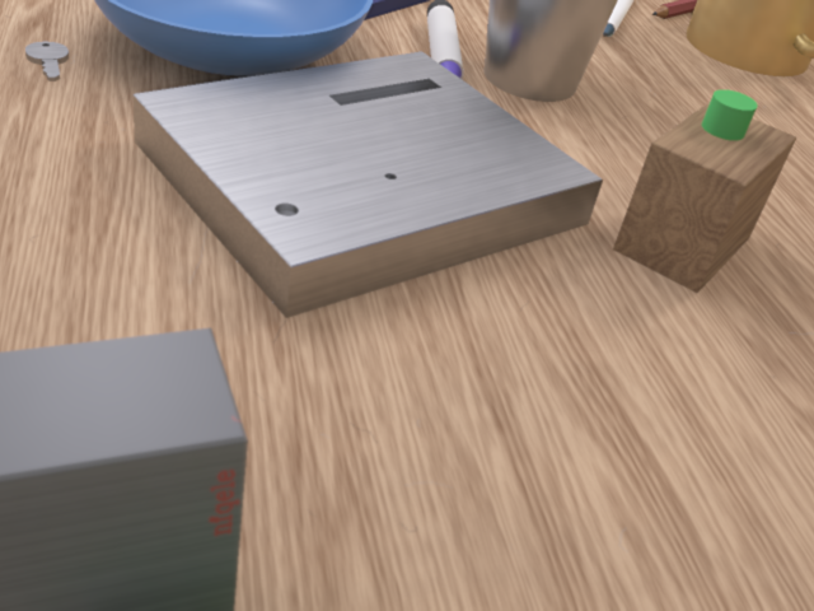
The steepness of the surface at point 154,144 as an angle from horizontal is 90°.
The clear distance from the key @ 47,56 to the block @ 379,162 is 0.069 meters.
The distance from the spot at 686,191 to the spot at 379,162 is 0.132 meters.
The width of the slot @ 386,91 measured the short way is 0.011 meters.
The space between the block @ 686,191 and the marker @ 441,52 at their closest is 0.130 meters.
